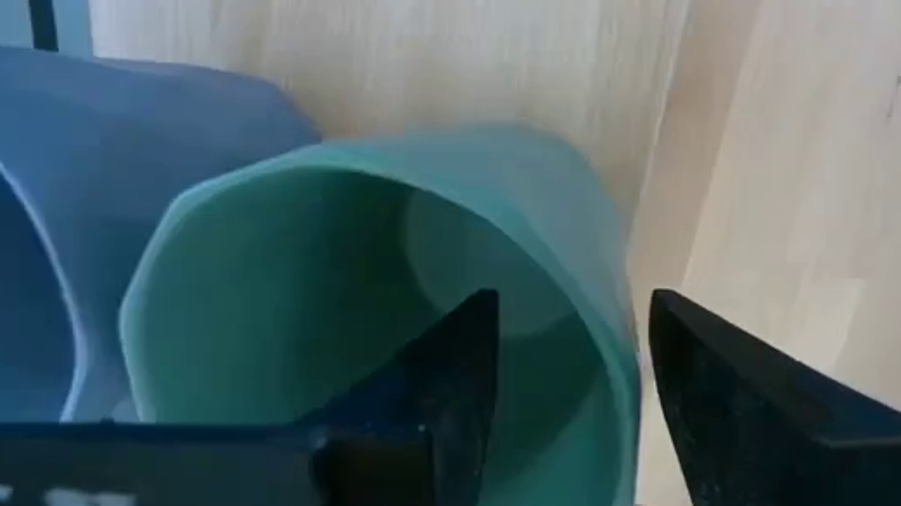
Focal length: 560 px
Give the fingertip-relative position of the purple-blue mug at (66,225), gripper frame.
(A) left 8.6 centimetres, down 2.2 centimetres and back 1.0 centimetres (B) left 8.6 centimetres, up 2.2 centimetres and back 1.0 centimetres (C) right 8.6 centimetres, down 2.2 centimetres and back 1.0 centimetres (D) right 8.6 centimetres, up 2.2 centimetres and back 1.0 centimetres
(B) left 8.6 centimetres, up 2.2 centimetres and back 1.0 centimetres
